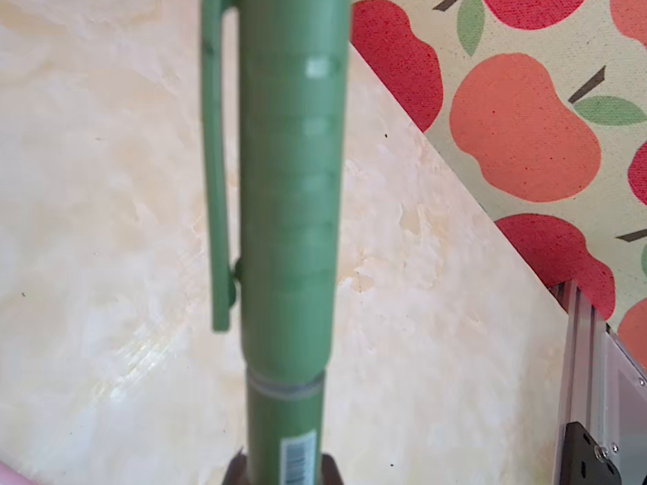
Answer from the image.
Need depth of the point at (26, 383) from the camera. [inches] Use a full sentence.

Along the camera's viewing axis, the point at (26, 383) is 8.3 inches out.

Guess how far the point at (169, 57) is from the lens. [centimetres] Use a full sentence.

The point at (169, 57) lies at roughly 35.2 centimetres from the camera.

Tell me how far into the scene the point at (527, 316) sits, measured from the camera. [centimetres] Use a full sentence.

The distance from the camera to the point at (527, 316) is 53.7 centimetres.

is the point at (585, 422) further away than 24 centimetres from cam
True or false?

True

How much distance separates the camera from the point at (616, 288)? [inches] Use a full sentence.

The estimated depth of the point at (616, 288) from the camera is 25.0 inches.

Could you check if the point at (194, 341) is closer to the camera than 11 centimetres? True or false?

False

